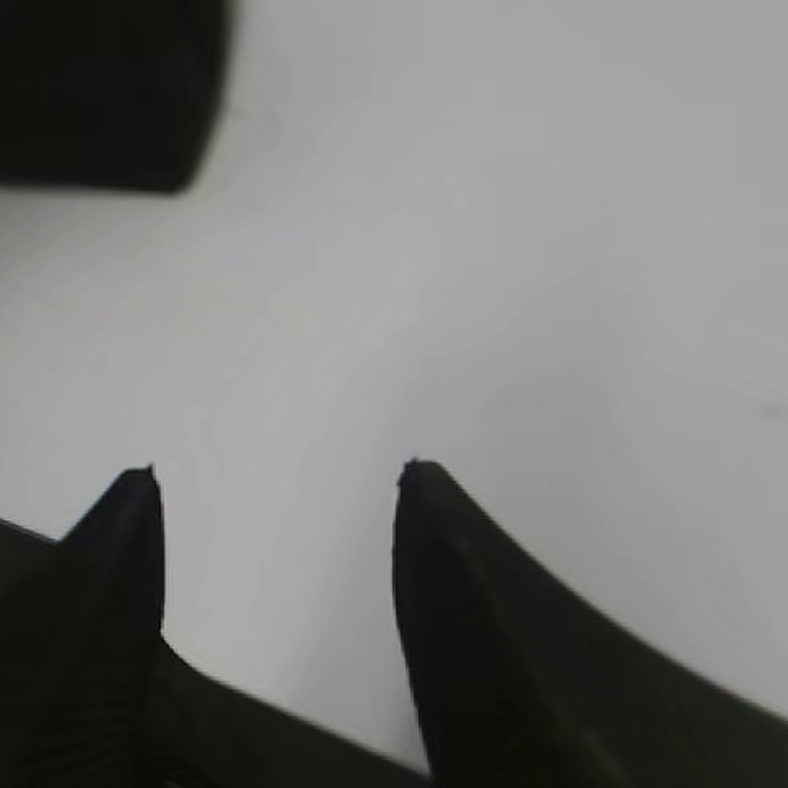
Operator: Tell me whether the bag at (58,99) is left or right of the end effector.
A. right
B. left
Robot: B
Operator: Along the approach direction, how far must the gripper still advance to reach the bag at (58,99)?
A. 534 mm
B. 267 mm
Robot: B
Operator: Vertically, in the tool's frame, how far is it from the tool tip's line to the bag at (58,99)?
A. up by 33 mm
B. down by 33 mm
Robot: A
